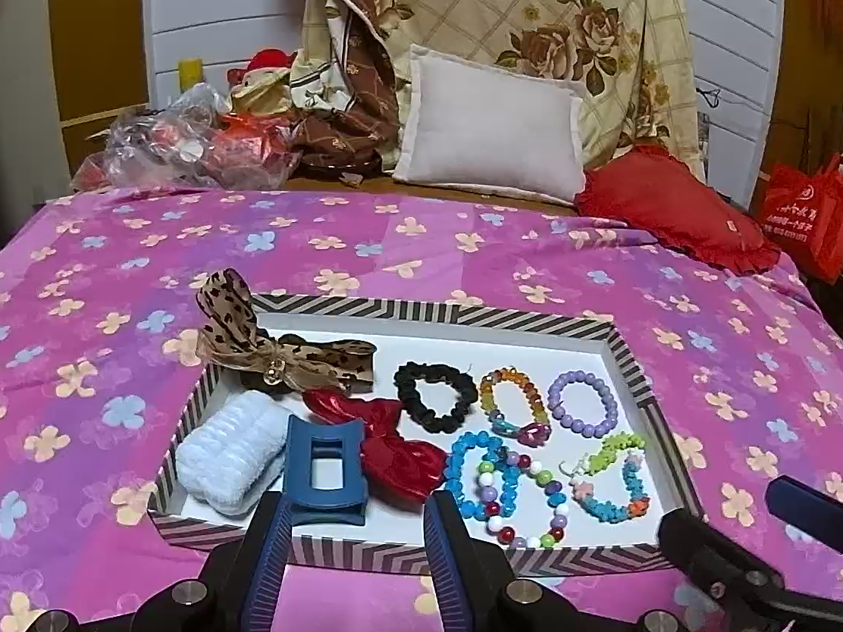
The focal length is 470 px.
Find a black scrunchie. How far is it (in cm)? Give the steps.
Location: (411, 372)
Opposite edges: (398, 395), (476, 401)
Span in the image = sqrt((476 - 398)^2 + (401 - 395)^2) = 78 px
True span ≈ 5.6 cm
Distance = focal length * true span / span in the image = 470 * 5.6 / 78 = 33.7 cm
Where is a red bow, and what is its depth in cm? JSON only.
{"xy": [402, 464], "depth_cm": 26.4}
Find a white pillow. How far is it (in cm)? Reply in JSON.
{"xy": [482, 129], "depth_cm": 83.2}
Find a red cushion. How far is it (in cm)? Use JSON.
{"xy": [647, 191], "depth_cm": 69.7}
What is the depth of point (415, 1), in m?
0.770
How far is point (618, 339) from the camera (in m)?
0.362
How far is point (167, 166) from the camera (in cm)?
80.2
